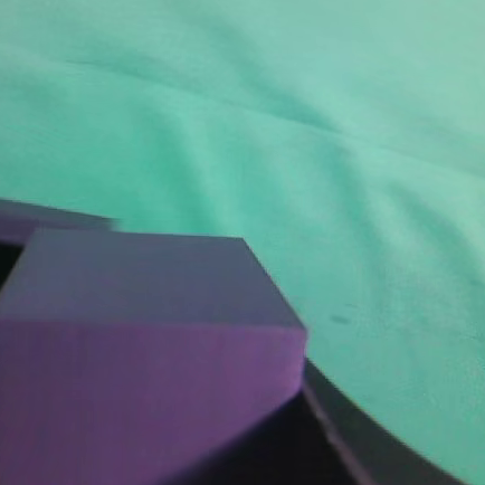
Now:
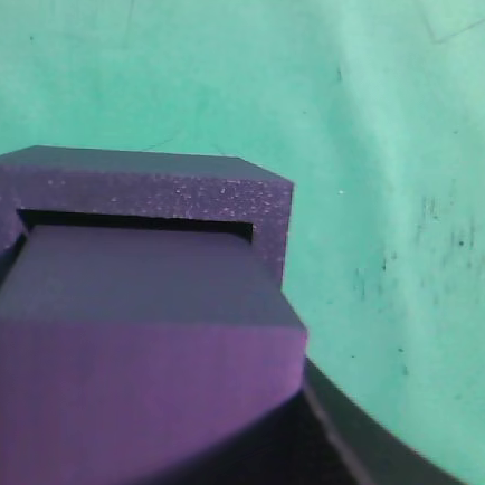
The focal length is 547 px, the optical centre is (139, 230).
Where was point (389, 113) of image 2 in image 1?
[223, 205]
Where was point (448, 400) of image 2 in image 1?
hidden
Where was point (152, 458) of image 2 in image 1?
moved
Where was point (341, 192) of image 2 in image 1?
hidden
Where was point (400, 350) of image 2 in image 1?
hidden
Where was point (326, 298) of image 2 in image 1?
hidden
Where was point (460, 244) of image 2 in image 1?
hidden
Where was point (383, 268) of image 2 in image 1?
hidden
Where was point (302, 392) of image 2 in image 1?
on the gripper
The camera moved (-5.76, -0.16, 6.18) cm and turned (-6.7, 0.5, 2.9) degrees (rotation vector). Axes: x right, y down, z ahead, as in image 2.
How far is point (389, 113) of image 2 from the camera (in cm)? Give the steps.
Same point in image 1: (223, 205)
Lens distortion: small
With the camera's turn undone = (223, 205) rotated by (6.7, -0.5, -2.9) degrees = (216, 136)
Parallax in x = 216 − 389 = -173 px
Pixels from centre = 216 − 139 = 77 px
Depth = (focal length × move right − pixels from centre × move ahead) ÷ parallax = (547 × (-5.76) − 77 × 6.18) ÷ (-173) = (-3150.72 − 475.86) ÷ (-173) = -3626.58 ÷ (-173) = 21.0 cm
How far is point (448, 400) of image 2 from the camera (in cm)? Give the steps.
Same point in image 1: hidden, so can't triangulate
Estimated depth ≈ 23.5 cm
